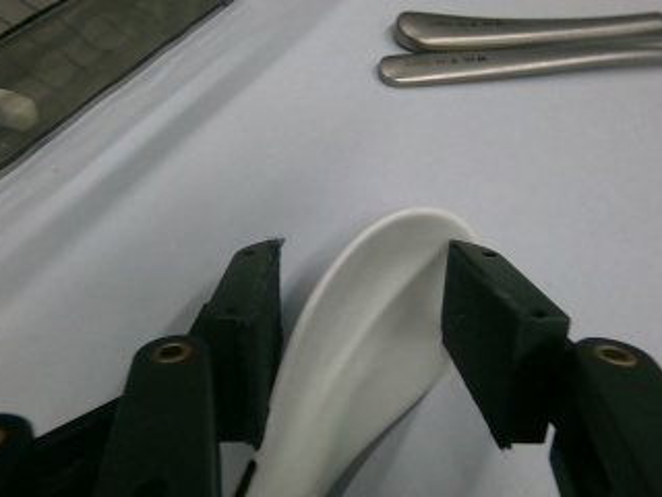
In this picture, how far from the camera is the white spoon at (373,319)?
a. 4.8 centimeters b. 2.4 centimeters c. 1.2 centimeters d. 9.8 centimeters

d

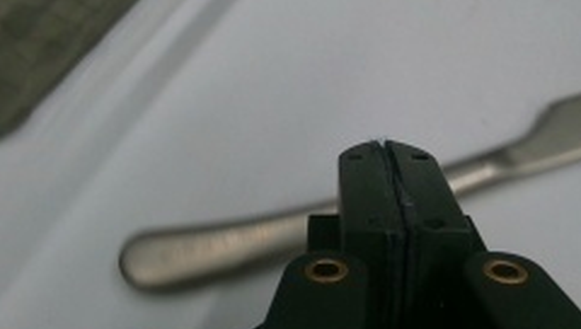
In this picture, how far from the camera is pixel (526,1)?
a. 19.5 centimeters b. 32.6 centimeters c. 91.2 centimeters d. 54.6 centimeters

a

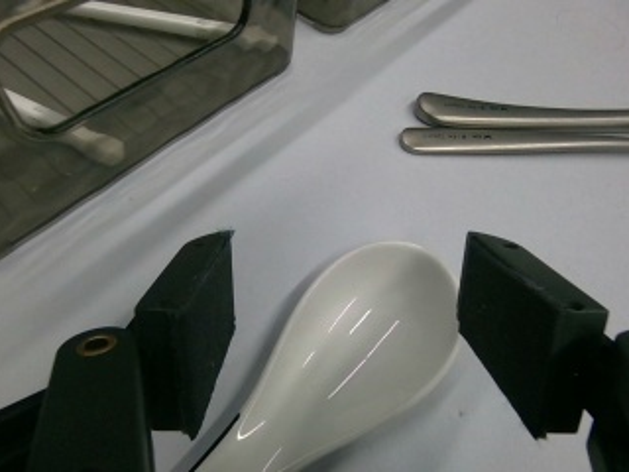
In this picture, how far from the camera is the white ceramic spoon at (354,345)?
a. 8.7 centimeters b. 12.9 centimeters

b

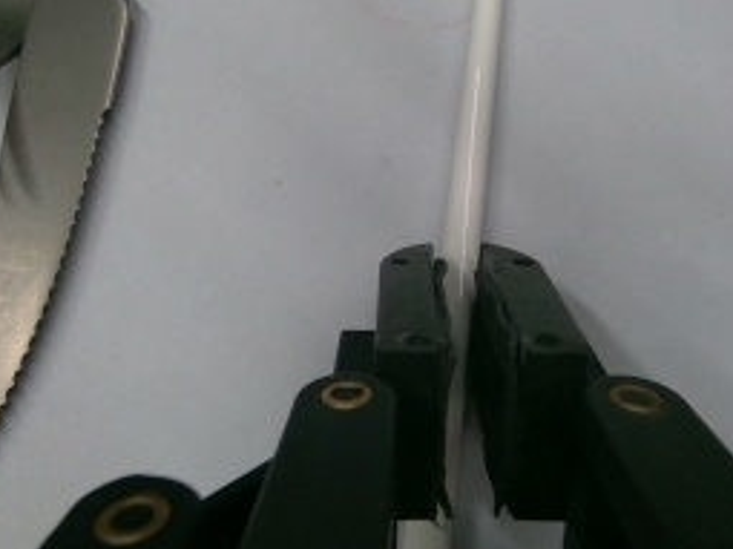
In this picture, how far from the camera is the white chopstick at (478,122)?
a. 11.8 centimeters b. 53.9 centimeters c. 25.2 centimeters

a

